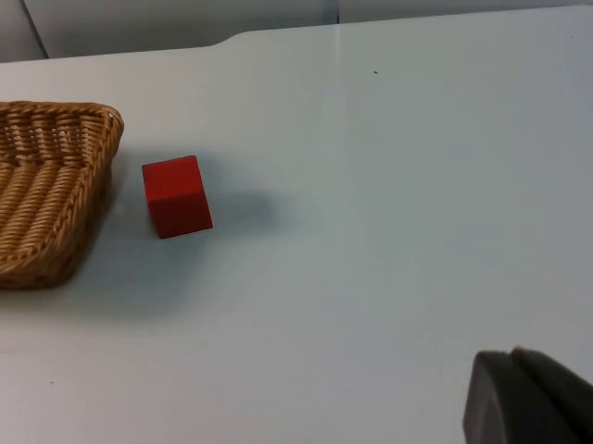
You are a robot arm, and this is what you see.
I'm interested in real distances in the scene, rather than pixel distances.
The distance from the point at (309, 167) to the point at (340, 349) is 0.213m.
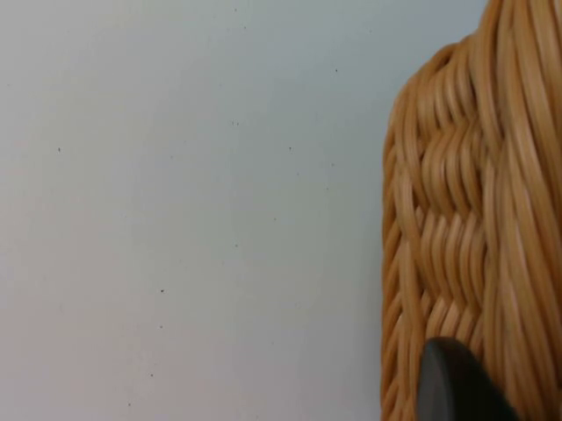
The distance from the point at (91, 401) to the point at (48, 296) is 0.042m.
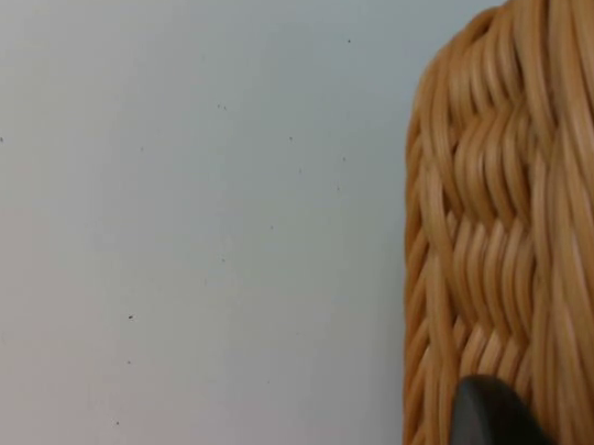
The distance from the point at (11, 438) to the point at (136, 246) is 0.071m.
